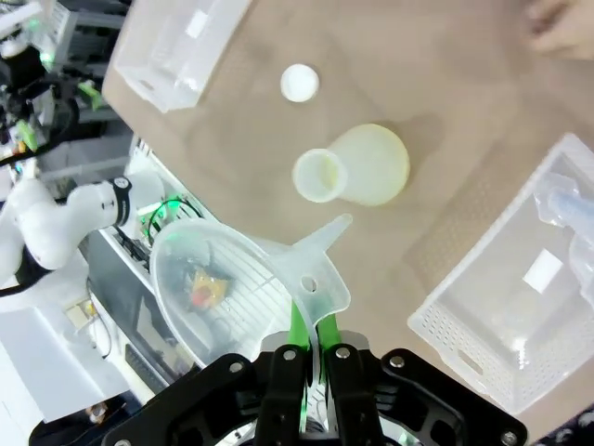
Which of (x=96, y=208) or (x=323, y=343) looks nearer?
(x=323, y=343)

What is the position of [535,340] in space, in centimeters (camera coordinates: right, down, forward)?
(32.7, 15.6, 36.5)

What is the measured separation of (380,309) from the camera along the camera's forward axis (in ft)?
1.558

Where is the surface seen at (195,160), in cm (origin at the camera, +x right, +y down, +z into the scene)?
(-18.7, -12.0, 58.3)

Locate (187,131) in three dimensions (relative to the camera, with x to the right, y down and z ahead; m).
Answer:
(-0.203, -0.174, 0.578)

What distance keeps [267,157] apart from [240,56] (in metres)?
0.173

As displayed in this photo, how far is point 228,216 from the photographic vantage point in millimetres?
573

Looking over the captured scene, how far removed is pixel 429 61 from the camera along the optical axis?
36.2 cm

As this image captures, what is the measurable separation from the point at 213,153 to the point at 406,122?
325 millimetres

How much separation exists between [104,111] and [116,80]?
4.532 ft

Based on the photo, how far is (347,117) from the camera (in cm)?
43.2

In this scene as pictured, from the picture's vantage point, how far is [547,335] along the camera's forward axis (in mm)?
356

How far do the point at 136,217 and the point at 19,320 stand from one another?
793mm

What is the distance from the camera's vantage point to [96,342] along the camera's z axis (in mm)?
1076

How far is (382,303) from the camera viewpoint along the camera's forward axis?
47.0 cm

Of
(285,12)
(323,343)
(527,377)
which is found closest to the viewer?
(323,343)

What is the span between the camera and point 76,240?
24.12 inches

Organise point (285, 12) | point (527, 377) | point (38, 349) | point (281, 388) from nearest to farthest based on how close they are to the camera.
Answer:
point (281, 388) → point (527, 377) → point (285, 12) → point (38, 349)

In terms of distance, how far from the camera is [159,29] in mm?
547

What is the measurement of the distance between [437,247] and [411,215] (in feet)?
0.180

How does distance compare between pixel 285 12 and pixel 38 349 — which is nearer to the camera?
pixel 285 12

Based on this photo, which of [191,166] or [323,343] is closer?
[323,343]

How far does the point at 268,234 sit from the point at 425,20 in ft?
1.287
